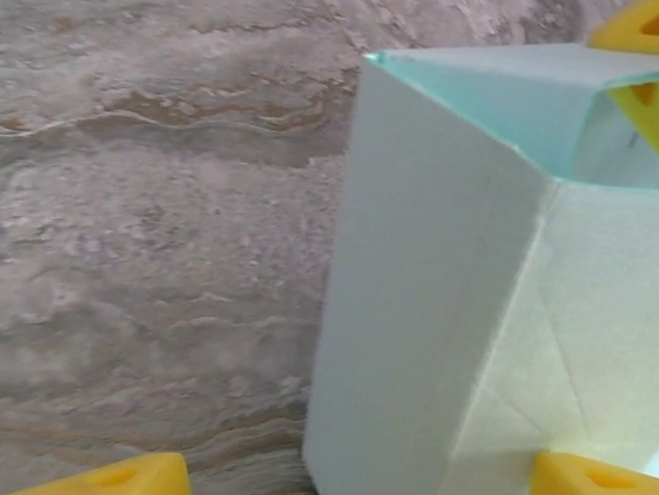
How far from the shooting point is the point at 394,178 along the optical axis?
0.289 ft

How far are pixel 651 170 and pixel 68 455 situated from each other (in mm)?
161

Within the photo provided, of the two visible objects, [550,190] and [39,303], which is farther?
[39,303]

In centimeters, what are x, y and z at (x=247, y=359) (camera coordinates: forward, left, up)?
(16.0, 2.4, -3.3)

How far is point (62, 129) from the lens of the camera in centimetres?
17.6

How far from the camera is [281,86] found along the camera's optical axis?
0.739 feet

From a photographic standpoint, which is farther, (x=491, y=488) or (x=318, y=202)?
(x=318, y=202)

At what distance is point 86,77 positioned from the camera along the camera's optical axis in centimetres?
19.0

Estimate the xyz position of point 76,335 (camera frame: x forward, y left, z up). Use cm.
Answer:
(14.6, 6.6, -2.3)

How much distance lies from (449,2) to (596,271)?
28.8 centimetres

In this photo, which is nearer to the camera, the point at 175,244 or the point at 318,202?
the point at 175,244

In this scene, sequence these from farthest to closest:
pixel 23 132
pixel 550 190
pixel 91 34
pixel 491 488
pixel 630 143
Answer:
1. pixel 91 34
2. pixel 23 132
3. pixel 630 143
4. pixel 491 488
5. pixel 550 190

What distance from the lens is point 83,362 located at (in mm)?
143

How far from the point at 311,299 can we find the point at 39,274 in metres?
0.078

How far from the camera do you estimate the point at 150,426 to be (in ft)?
0.462

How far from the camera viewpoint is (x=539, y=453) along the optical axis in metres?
0.088

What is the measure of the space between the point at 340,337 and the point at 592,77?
67mm

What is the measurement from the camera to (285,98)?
0.730 feet

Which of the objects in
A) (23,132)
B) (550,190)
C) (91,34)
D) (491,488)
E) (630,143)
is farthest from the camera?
(91,34)

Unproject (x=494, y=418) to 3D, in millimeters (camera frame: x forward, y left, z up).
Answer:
(81, -25, -26)

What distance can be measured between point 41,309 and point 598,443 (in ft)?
0.440

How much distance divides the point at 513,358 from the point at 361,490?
2.36 inches

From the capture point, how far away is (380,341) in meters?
0.099
